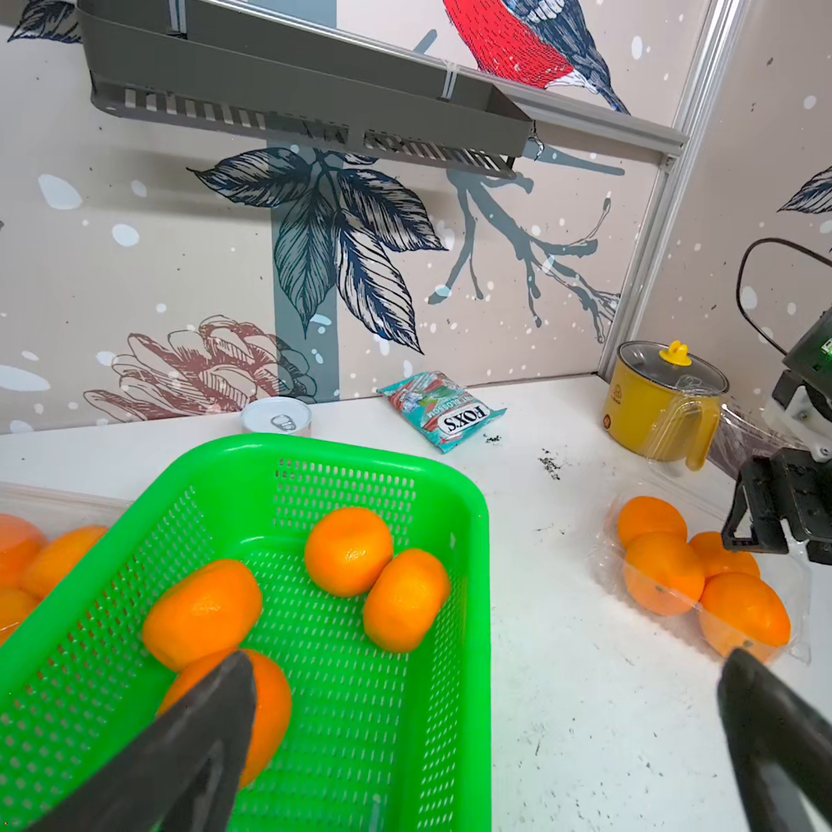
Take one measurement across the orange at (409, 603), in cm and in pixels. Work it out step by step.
True size ≈ 5.3 cm
Edge pixels: (375, 583), (435, 618)
Size in the image = √((435 - 375)² + (618 - 583)²) = 69 px
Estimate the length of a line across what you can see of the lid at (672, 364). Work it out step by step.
True size ≈ 16.6 cm
Edge pixels: (627, 342), (725, 391)
Size in the image = √((725 - 627)² + (391 - 342)²) = 110 px
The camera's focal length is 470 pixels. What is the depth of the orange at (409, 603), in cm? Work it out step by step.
Depth = focal length × true size / size in the image = 470 × 5.3 / 69 = 36.1 cm
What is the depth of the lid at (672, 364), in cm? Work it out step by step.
Depth = focal length × true size / size in the image = 470 × 16.6 / 110 = 70.9 cm
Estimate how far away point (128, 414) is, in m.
0.602
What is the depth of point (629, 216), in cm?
86.1
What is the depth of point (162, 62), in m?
0.352
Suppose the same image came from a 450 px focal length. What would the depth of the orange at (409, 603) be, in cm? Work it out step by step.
Depth = focal length × true size / size in the image = 450 × 5.3 / 69 = 34.6 cm
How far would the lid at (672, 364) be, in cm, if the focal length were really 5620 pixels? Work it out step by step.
Depth = focal length × true size / size in the image = 5620 × 16.6 / 110 = 848.1 cm
